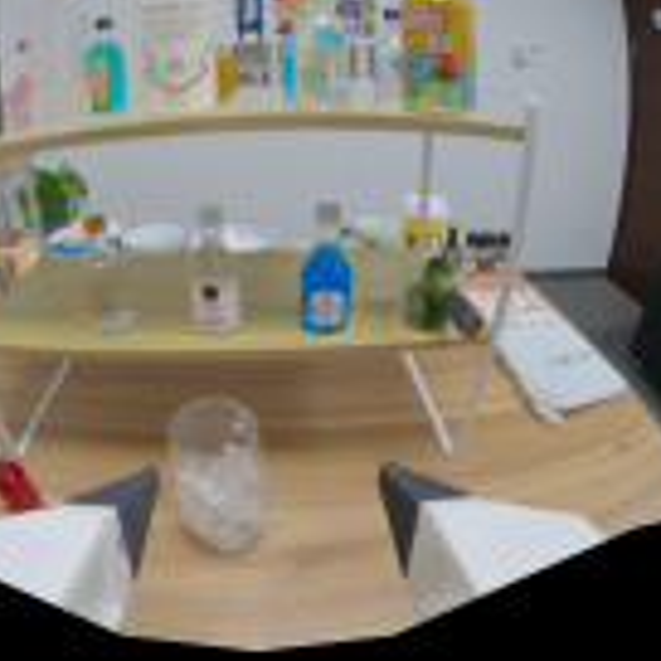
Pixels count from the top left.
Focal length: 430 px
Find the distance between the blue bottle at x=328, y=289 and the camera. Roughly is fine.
317 mm
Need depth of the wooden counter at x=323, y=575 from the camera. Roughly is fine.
315 mm
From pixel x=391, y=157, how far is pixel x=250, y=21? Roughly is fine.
971 mm
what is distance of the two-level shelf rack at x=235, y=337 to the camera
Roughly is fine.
328 mm
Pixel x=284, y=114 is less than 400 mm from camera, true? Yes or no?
yes
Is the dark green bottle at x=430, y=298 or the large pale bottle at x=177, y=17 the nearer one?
the large pale bottle
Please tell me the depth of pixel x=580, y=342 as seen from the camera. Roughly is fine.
599 mm
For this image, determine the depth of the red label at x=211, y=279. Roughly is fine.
300 mm
